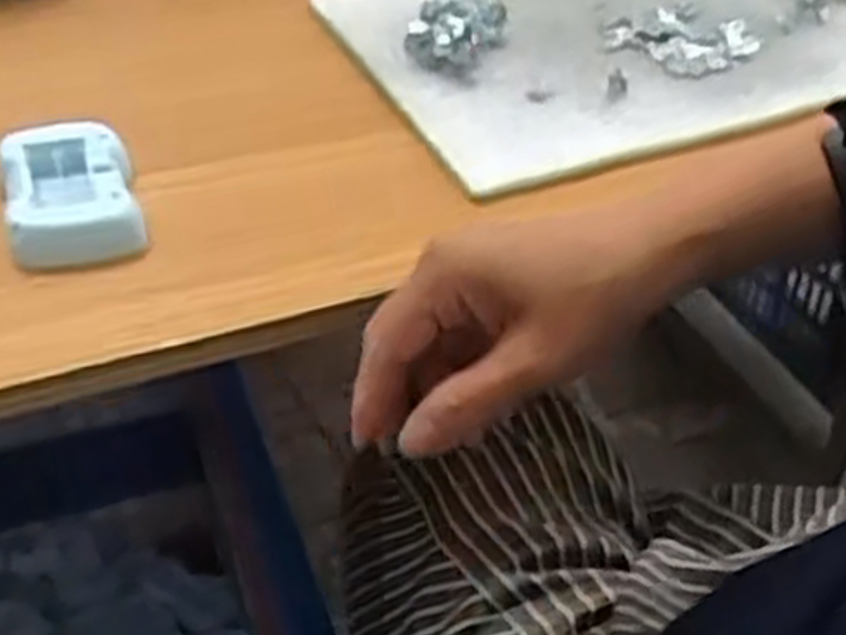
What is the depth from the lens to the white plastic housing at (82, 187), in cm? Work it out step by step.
Edge pixels: (3, 212), (143, 213)
Real size parallel to the image plane ≈ 5.9 cm
Size in the image = √((143 − 3)² + (213 − 212)²) = 140 px
Focal length ≈ 1220 px
Depth = focal length × real size / size in the image = 1220 × 5.9 / 140 = 51.4 cm
